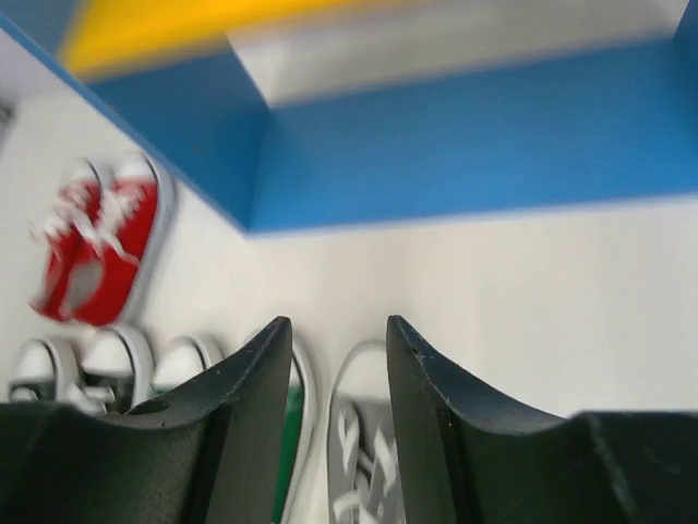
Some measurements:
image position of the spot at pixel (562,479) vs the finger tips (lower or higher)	Lower.
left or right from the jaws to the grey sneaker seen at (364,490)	Right.
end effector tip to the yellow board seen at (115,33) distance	25.9 cm.
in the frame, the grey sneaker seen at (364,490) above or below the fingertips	Below.
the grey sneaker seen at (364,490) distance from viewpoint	32.0 cm.
